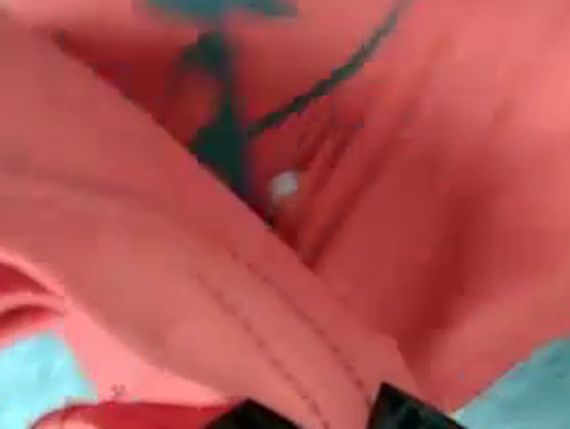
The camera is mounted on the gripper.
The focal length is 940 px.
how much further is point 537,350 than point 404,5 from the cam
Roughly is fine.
3 cm

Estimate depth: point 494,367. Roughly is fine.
20 cm

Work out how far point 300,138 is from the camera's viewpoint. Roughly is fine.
20 cm

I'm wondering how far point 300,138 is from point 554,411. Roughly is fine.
9 cm

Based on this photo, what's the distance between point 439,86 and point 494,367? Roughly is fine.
6 cm

